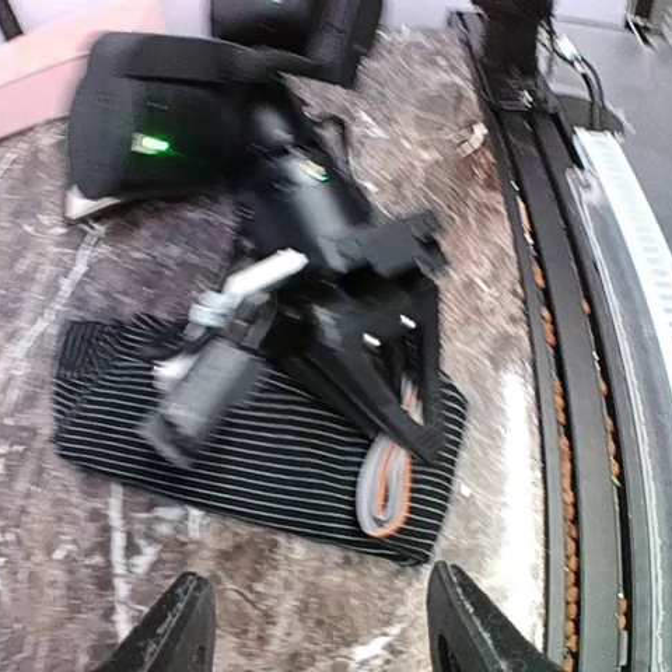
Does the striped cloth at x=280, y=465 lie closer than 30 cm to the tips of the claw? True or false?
true
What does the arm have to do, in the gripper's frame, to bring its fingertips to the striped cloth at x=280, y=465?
left: 1.8 cm, down: 6.4 cm and forward: 12.3 cm
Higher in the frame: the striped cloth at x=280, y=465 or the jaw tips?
the striped cloth at x=280, y=465
